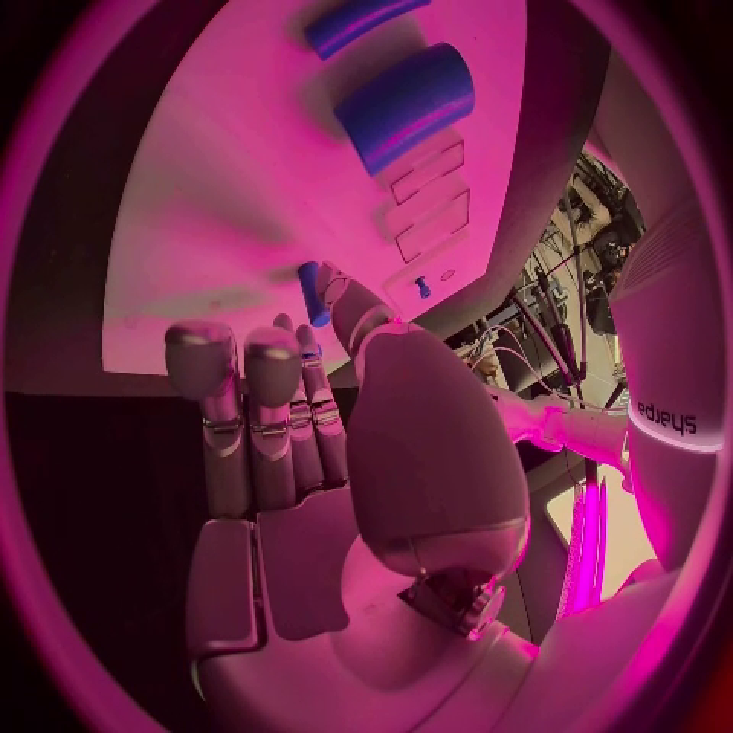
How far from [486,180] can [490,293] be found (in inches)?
15.24

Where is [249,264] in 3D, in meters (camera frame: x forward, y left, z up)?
(0.124, 0.077, 0.056)

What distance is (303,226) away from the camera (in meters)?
0.121

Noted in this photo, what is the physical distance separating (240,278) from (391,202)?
12.0 centimetres

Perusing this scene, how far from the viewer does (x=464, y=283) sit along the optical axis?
31.8 cm

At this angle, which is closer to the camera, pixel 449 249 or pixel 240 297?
pixel 240 297

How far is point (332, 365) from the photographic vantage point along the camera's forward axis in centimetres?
39.4

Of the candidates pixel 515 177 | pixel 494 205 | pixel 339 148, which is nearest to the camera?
pixel 339 148

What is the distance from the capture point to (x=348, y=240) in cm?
15.1

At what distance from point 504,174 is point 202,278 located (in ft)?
0.857

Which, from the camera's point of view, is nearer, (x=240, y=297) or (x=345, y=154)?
(x=345, y=154)

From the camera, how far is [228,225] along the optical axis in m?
0.092

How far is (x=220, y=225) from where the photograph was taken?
8.9 centimetres

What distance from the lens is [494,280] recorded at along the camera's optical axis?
0.376 meters

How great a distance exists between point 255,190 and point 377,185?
0.078m

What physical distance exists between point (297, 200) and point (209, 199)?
0.164 ft

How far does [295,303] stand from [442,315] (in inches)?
13.41

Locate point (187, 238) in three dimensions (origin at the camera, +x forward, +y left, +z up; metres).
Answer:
(0.082, 0.098, 0.057)

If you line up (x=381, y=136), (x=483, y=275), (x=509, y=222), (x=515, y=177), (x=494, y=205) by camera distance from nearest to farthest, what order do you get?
1. (x=381, y=136)
2. (x=515, y=177)
3. (x=494, y=205)
4. (x=509, y=222)
5. (x=483, y=275)

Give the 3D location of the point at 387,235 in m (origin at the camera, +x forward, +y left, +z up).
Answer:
(0.163, -0.022, 0.090)

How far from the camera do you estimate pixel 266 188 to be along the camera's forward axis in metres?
0.088

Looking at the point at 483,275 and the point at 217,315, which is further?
the point at 483,275

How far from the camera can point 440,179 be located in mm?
111
